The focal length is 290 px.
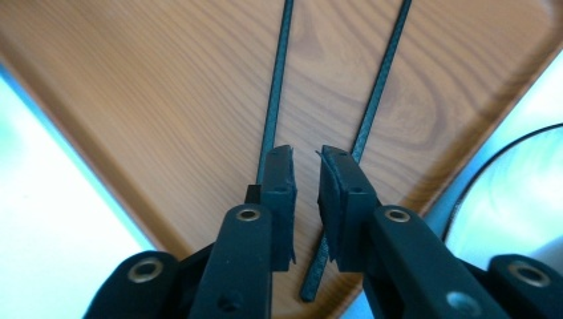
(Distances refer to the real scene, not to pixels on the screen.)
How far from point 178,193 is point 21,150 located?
7.6 cm

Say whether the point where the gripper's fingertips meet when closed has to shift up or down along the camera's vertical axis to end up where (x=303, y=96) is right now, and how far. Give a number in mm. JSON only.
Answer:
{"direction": "up", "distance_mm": 40}

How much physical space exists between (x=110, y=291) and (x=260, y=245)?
0.097 ft

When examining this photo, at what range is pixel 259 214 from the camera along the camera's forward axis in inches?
2.85

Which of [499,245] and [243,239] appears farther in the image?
[499,245]

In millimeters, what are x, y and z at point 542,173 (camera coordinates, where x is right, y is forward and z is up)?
(117, 128, -6)

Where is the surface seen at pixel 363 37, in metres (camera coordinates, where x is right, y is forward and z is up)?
(0.046, 0.158, 0.067)

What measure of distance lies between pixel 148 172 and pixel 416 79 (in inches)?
5.63

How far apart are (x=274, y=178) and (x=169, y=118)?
3.14 inches

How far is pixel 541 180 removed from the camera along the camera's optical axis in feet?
0.423

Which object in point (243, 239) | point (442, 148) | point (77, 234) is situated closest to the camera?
point (243, 239)

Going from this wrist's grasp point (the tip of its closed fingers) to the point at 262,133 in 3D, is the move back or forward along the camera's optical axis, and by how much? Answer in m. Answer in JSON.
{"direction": "forward", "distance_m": 0.026}

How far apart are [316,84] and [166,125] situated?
77mm

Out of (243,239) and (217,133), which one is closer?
(243,239)

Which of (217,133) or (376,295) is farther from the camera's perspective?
(217,133)

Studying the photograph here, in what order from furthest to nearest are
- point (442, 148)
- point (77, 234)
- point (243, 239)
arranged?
point (442, 148)
point (77, 234)
point (243, 239)

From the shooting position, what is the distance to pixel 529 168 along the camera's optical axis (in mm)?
124

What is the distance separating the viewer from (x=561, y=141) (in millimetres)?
122

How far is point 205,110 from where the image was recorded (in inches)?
5.51

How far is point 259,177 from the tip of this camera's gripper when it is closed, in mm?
26

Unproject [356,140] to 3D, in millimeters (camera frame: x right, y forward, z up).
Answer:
(37, 139, 10)

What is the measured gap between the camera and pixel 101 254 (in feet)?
0.398

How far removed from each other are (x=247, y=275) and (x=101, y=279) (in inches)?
3.87

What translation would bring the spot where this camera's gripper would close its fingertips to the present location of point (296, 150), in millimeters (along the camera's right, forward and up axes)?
(-1, 24, 13)

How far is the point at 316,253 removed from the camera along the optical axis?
0.398ft

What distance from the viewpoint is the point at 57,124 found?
0.398ft

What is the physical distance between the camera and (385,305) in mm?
65
